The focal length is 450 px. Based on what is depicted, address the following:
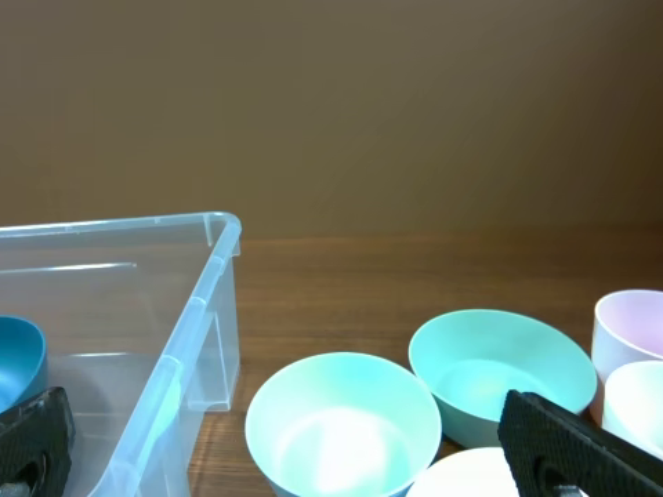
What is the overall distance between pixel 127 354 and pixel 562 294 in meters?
0.43

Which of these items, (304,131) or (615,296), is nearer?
(615,296)

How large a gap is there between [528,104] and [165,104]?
1.477 feet

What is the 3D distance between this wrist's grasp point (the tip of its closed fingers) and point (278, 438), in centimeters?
23.1

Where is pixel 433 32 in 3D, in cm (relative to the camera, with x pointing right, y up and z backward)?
(11.6, 24.9, -52.1)

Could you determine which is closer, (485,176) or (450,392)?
(450,392)

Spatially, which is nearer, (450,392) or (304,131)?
(450,392)

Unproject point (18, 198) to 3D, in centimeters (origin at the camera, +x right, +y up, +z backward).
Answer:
(-45.6, 7.4, -61.6)

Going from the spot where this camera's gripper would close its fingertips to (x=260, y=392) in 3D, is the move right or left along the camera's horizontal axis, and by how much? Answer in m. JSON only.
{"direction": "left", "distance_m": 0.040}

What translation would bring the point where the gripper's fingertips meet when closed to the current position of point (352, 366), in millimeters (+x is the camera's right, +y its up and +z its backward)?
(22, -51, -233)

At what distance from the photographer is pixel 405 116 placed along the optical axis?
564 millimetres

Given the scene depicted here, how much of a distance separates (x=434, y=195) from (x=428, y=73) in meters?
0.15

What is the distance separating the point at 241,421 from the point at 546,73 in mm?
509

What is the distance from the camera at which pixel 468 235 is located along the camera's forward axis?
61.5cm

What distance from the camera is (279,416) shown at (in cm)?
30.6

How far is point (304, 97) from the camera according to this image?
1.815 ft

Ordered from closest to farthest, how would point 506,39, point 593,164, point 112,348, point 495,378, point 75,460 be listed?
1. point 75,460
2. point 495,378
3. point 112,348
4. point 506,39
5. point 593,164

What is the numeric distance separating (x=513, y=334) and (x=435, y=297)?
122 millimetres

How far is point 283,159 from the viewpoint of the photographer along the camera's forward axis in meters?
0.59

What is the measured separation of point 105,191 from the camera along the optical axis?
2.003 feet

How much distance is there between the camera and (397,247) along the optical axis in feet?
1.94

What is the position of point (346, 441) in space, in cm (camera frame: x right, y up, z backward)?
(1.0, -13.4, -31.3)

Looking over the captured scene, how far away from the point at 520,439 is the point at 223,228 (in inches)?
11.24

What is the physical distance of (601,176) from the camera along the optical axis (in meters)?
0.60

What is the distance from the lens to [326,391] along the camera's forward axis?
331mm

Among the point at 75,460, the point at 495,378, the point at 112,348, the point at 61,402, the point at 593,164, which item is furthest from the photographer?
the point at 593,164

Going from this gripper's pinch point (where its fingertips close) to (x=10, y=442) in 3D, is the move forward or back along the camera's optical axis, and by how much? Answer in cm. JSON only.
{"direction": "back", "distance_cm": 2.5}
